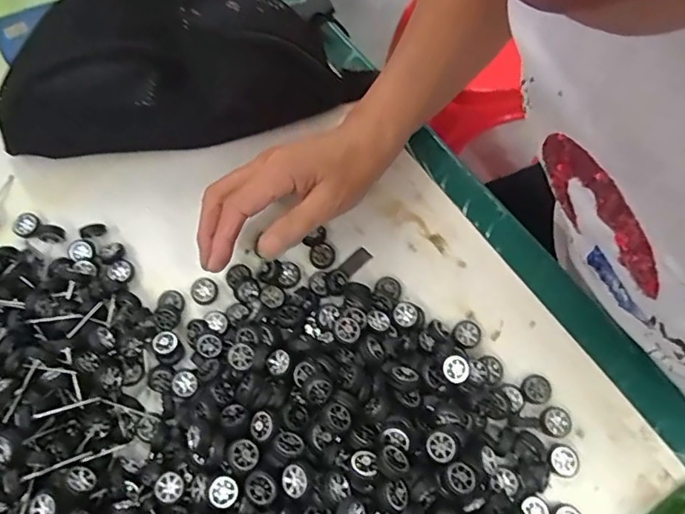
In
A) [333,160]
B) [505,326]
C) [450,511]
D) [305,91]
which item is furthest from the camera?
[305,91]

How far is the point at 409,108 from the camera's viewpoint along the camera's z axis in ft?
1.277

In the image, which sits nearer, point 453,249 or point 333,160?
point 333,160

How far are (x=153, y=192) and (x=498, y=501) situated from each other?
0.330 m

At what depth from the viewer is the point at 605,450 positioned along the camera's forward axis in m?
0.376

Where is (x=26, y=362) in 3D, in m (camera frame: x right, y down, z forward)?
(-0.207, 0.069, 0.337)

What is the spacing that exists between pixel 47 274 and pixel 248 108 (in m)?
0.202

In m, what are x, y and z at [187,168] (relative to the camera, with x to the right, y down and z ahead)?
(-0.126, -0.072, 0.424)

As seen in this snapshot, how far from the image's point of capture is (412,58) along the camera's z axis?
1.296ft

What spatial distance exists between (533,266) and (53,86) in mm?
380

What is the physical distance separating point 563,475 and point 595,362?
0.269ft

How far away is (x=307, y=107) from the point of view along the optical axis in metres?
0.450

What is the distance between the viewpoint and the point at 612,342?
40.1 cm

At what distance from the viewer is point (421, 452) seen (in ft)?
1.095

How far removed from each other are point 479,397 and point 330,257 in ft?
0.476

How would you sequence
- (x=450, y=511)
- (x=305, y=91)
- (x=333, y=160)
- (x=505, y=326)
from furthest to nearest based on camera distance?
(x=305, y=91)
(x=505, y=326)
(x=333, y=160)
(x=450, y=511)

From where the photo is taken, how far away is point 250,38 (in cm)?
41.6

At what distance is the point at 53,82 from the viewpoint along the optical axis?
36.6 centimetres

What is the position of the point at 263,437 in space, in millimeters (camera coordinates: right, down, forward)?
(-48, 108, 318)

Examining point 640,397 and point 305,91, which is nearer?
point 640,397

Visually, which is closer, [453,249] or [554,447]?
[554,447]

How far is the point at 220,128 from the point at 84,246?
0.141 m

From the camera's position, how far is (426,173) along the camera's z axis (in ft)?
1.441
